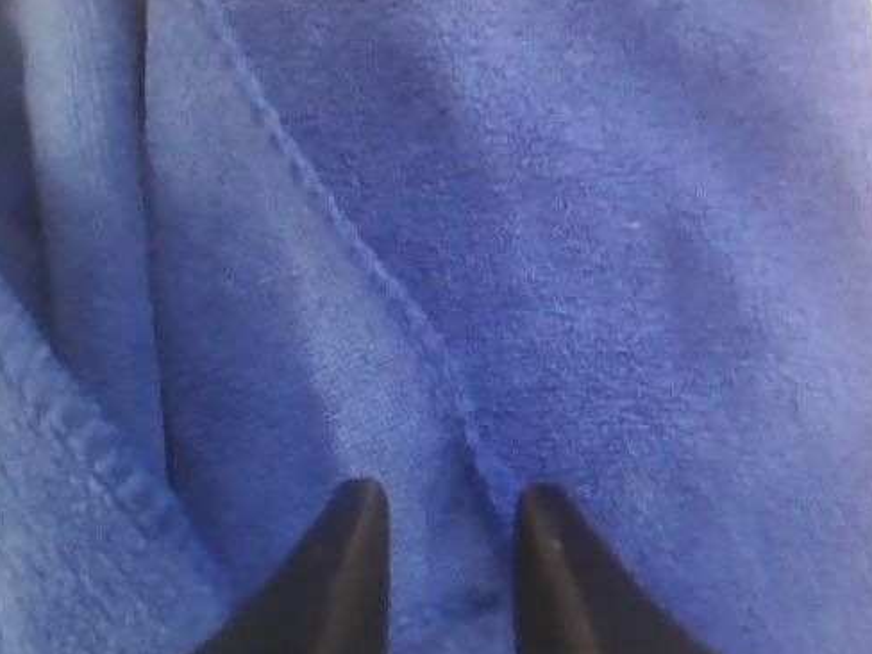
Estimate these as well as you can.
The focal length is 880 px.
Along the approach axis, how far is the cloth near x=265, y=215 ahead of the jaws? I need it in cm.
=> Ignoring sideways offset, the cloth near x=265, y=215 is ahead of the fingertips along the gripper's axis by 3.8 cm.
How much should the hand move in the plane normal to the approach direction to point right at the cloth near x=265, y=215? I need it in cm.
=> The sideways and vertical offset from the gripper's axis to the cloth near x=265, y=215 is 2.9 cm left and 3.8 cm up.
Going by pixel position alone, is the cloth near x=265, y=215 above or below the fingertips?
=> In the photo, the cloth near x=265, y=215 is above the fingertips.
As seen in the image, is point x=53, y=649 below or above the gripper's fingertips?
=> Point x=53, y=649 appears below the gripper's fingertips in the image.
